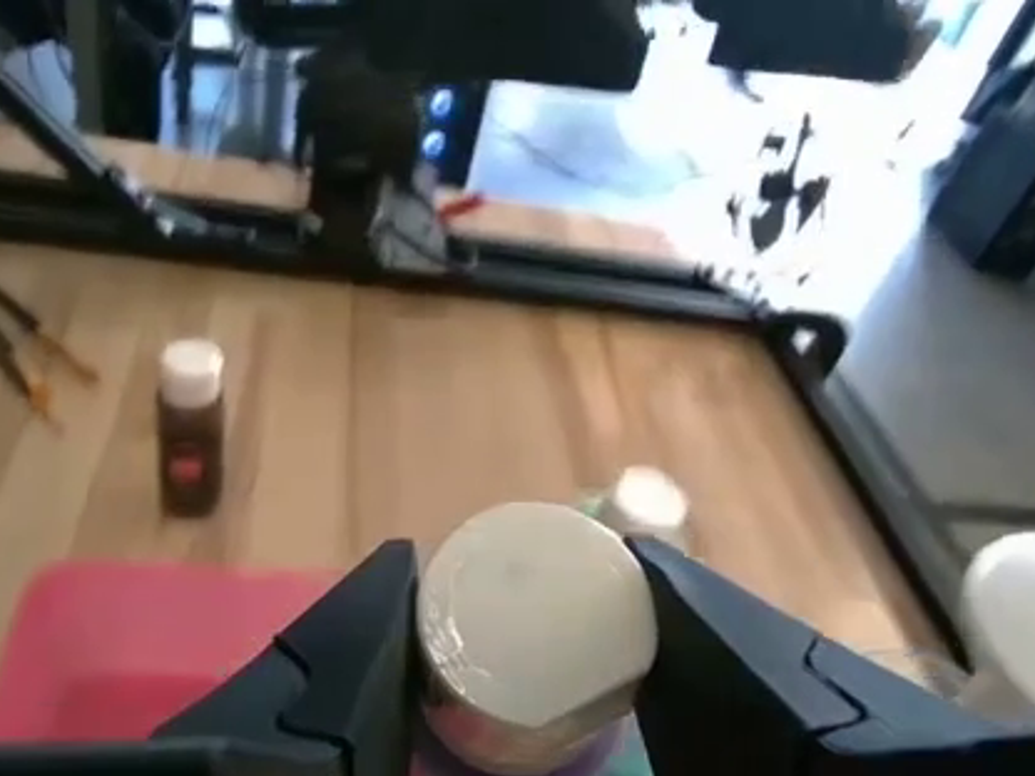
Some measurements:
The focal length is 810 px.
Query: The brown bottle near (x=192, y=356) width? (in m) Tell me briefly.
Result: Best guess: 0.030 m.
